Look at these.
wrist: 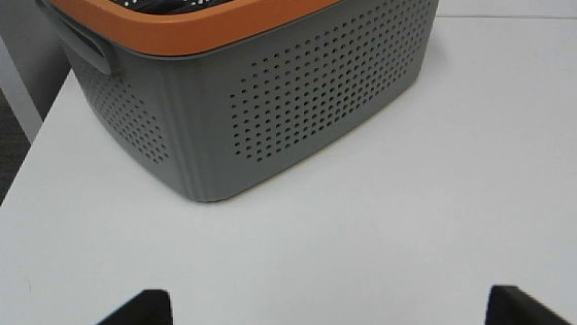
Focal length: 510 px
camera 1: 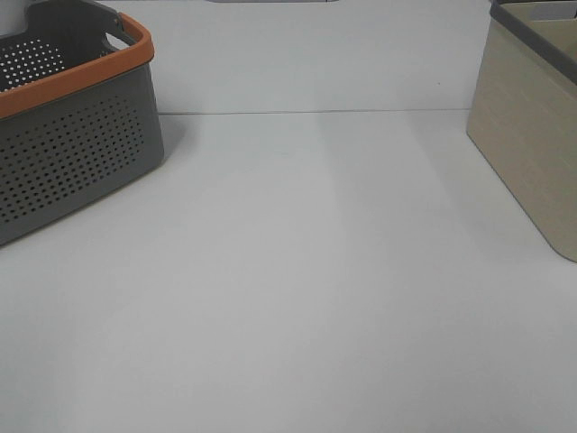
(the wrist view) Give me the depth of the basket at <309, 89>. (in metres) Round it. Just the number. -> 0.44
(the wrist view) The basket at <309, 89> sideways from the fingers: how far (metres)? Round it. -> 0.01 left
